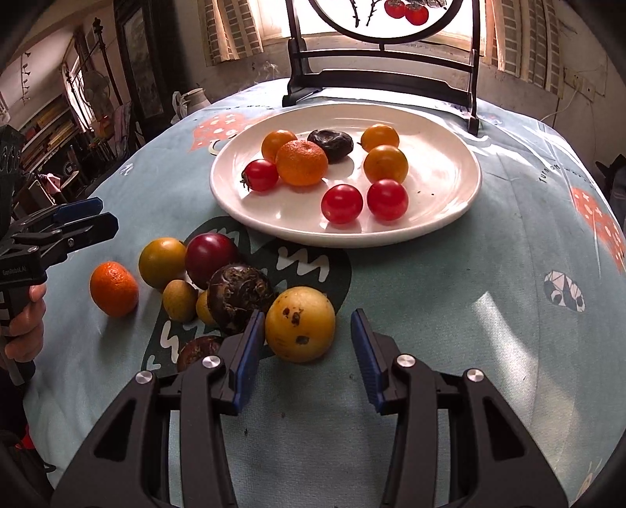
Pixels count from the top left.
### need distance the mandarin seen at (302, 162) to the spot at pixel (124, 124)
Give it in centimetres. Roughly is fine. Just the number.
198

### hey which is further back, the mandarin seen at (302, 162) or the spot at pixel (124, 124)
spot at pixel (124, 124)

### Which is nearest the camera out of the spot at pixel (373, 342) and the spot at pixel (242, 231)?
spot at pixel (373, 342)

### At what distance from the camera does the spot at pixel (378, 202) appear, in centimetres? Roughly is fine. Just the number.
16

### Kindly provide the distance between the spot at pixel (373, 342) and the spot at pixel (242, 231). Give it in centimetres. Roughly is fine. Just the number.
14

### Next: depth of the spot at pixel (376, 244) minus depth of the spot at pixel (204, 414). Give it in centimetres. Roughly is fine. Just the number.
8

